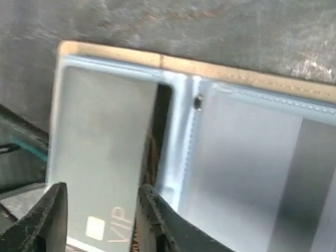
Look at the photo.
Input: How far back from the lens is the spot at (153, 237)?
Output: about 10.8 centimeters
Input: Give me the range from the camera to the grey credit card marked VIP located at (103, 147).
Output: about 18.0 centimeters
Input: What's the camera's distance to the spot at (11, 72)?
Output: about 24.7 centimeters
